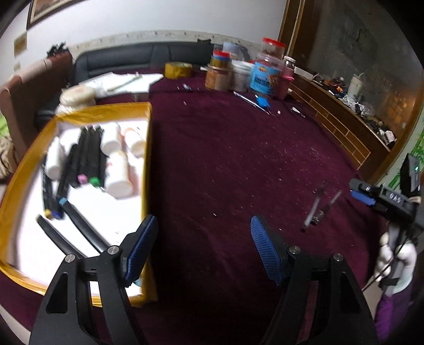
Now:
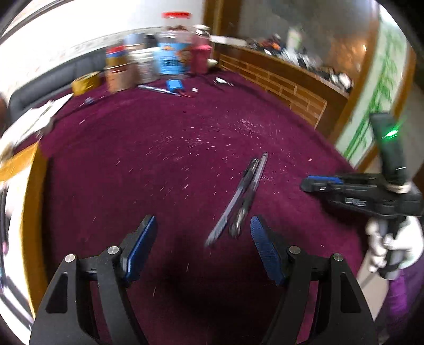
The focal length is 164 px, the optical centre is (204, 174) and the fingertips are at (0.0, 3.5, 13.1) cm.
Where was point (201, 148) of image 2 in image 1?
[287, 158]
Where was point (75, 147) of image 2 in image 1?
[181, 123]
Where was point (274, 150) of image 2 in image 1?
[330, 176]
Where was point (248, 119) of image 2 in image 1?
[315, 149]
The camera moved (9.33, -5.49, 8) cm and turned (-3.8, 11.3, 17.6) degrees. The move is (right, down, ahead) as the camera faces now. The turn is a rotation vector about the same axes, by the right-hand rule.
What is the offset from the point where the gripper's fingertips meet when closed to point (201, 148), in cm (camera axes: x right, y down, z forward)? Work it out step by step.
Same point in image 1: (287, 158)
Lens distortion: too large to triangulate
Estimated depth ≈ 24.6 cm
Right of the camera = (x − centre x) × depth ÷ focal length = (201 − 204) × 24.6 ÷ 164 = -0.5 cm
Down from the camera = (y − centre y) × depth ÷ focal length = (148 − 174) × 24.6 ÷ 164 = -3.9 cm
Offset = (right, down, depth) − fingertips = (-0.5, -3.9, 24.6) − (0.0, 3.5, 13.1) = (-0.5, -7.4, 11.5) cm
Is that point where the fingertips would close? no
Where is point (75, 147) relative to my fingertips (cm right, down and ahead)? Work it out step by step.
Same point in image 1: (181, 123)
Lens distortion: too large to triangulate
Estimated depth ≈ 22.5 cm
Right of the camera ≈ -23.3 cm
Down from the camera ≈ -4.8 cm
Offset = (right, down, depth) − fingertips = (-23.3, -4.8, 22.5) − (0.0, 3.5, 13.1) = (-23.3, -8.3, 9.4) cm
Is that point where the fingertips would close? no
